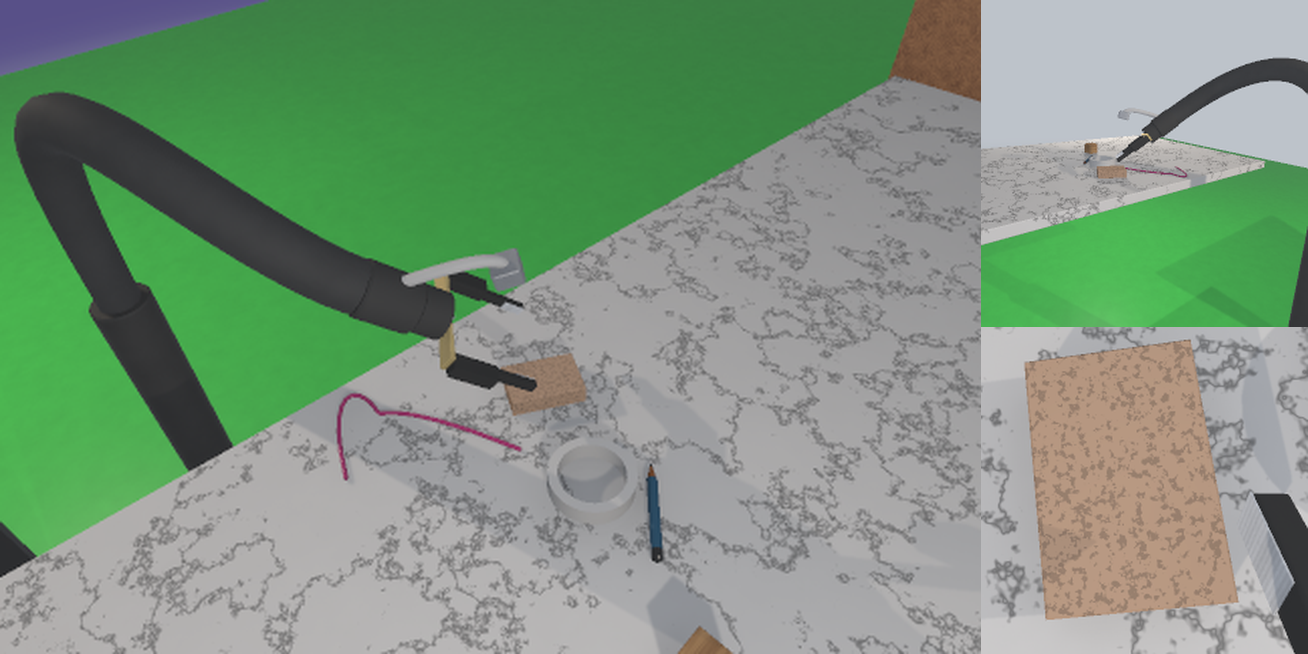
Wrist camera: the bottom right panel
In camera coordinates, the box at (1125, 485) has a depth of 6.4 in.
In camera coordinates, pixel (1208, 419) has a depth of 7.7 in.
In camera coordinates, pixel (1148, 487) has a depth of 6.5 in.
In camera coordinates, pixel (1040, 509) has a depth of 6.3 in.
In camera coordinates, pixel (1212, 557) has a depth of 6.4 in.
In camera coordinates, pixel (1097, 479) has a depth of 6.4 in.
